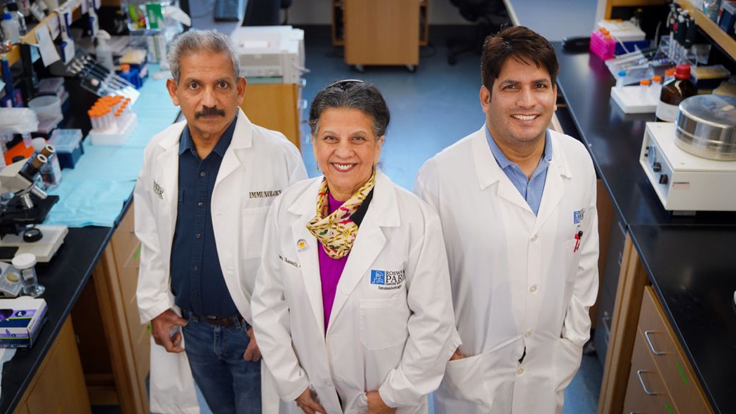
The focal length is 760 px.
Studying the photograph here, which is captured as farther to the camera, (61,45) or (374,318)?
(61,45)

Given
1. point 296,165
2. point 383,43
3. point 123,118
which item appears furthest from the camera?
point 383,43

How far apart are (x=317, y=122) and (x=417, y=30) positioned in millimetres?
4387

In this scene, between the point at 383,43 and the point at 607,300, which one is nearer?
the point at 607,300

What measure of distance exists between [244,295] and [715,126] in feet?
5.33

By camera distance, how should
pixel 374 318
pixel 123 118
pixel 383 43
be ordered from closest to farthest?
pixel 374 318 → pixel 123 118 → pixel 383 43

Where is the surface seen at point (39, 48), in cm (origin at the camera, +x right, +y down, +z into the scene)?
(-137, -66, 317)

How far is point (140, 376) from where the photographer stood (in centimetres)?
295

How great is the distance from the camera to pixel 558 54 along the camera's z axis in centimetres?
406

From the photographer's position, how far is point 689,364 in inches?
82.4

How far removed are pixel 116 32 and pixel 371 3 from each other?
2.31 m

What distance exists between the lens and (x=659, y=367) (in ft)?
7.55

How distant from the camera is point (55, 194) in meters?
2.87

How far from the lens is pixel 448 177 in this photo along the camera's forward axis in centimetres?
203

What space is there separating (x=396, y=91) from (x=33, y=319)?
410 cm

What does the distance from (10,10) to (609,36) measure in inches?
111

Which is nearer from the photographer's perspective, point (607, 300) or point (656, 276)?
point (656, 276)

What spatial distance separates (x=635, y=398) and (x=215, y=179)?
1565 millimetres

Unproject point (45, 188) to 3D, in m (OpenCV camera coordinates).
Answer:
(-1.25, -0.07, 2.93)

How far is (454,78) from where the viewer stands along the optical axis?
6.09 metres

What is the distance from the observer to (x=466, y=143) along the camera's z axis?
207 cm

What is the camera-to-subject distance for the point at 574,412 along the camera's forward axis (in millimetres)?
2991

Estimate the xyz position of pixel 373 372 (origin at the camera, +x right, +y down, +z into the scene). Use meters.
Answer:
(0.01, 0.42, 1.92)
